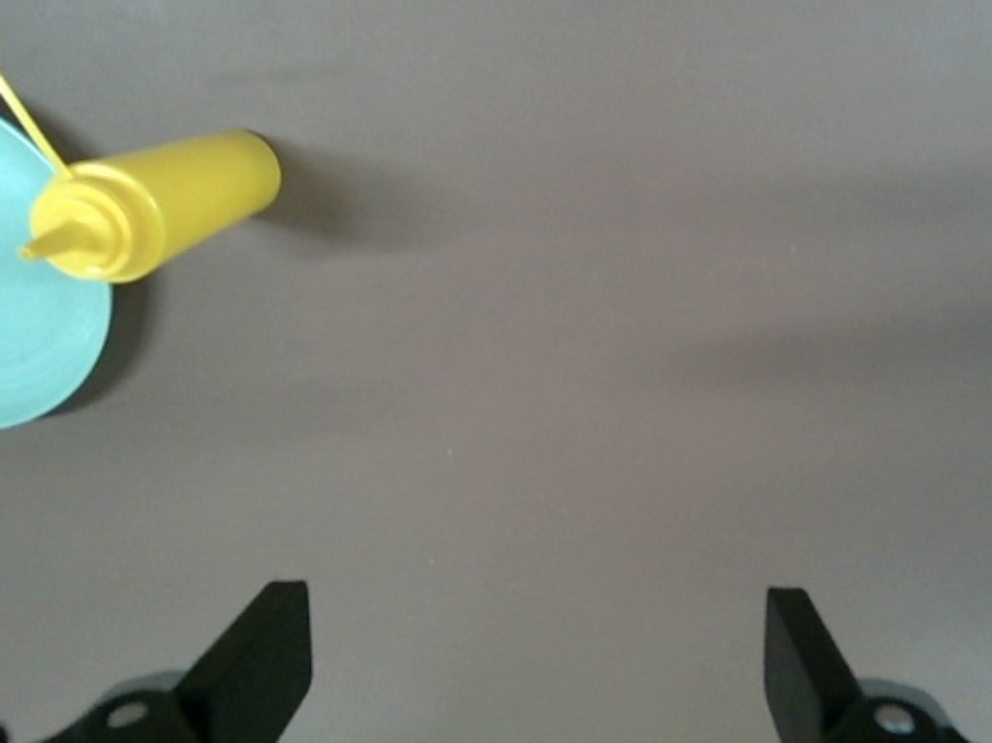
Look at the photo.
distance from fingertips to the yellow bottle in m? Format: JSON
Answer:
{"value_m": 0.237}
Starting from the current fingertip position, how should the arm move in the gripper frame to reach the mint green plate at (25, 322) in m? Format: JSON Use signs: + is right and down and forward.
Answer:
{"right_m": -0.320, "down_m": -0.026, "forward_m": 0.294}
